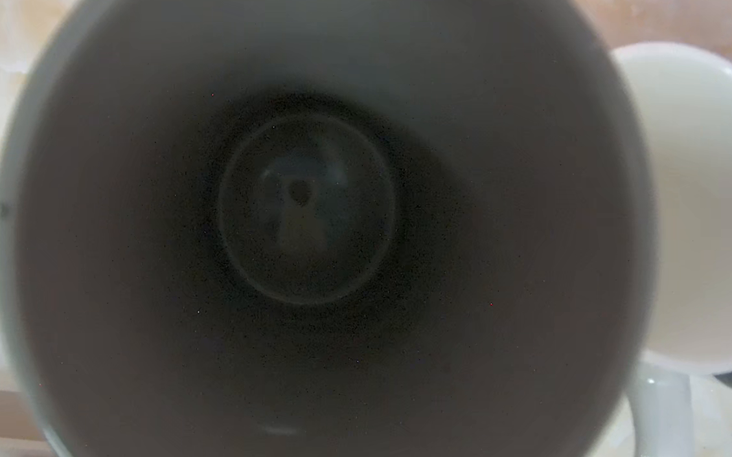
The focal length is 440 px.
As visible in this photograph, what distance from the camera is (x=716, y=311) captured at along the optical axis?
13.4 centimetres

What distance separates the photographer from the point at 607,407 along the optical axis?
0.058 meters

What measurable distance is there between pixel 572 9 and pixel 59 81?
63 mm

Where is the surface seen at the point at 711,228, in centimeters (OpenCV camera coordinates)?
(10.5, -0.1, 15.1)

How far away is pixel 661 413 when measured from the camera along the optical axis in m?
0.131

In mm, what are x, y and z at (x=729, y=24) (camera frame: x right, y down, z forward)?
(182, -98, 243)

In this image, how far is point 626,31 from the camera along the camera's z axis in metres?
0.231

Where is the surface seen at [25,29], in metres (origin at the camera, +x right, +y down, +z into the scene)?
(-0.154, -0.084, 0.173)

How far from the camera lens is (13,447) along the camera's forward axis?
154mm

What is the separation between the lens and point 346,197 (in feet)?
0.479

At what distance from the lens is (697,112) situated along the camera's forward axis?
14.2 cm

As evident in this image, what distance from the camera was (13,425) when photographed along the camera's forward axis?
15.8 cm

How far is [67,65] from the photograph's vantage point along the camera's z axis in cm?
4.6
